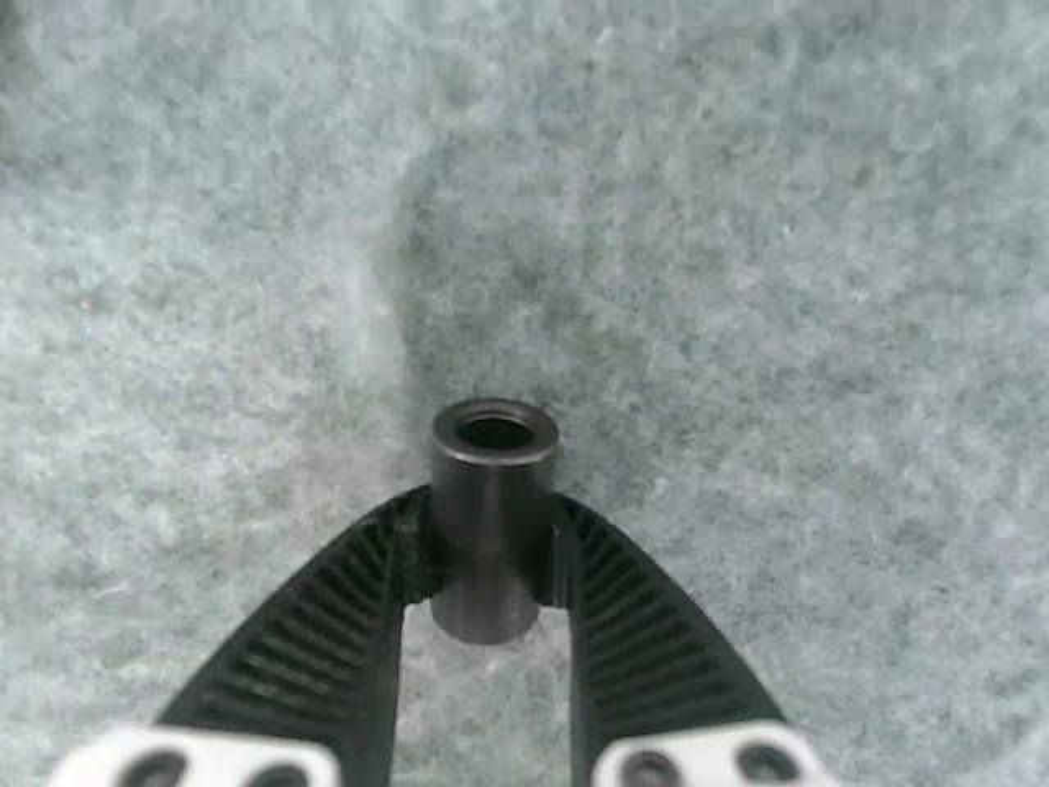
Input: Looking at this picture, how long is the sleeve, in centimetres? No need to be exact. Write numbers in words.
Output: Four centimetres
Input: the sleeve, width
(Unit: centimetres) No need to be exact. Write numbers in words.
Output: Two centimetres
